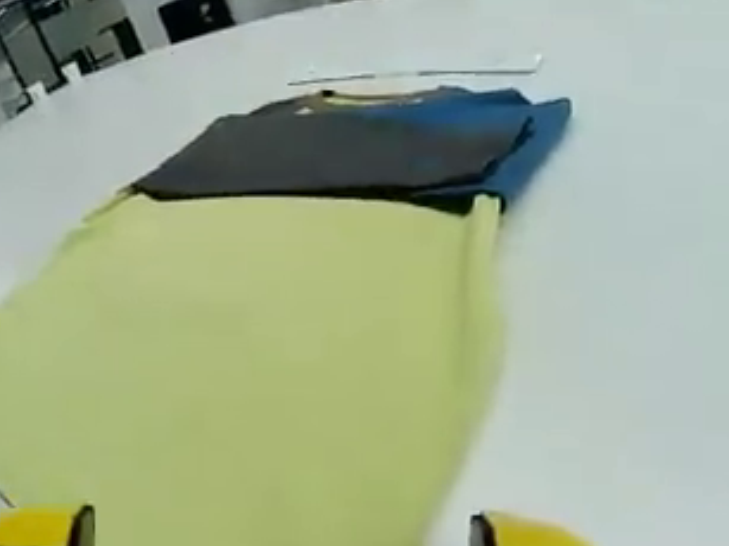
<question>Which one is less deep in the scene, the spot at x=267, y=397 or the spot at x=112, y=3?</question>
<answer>The closer one is the spot at x=267, y=397.</answer>
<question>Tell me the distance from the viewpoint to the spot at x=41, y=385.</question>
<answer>Somewhere near 0.230 meters.</answer>
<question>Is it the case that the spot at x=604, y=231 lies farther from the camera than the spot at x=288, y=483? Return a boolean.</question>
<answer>true</answer>
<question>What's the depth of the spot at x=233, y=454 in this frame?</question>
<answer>0.176 meters or so.</answer>
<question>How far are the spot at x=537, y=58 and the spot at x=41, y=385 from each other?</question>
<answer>It's about 0.508 meters.</answer>
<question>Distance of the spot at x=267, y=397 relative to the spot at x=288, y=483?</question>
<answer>The distance is about 0.043 meters.</answer>
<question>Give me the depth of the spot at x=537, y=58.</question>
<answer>About 0.455 meters.</answer>
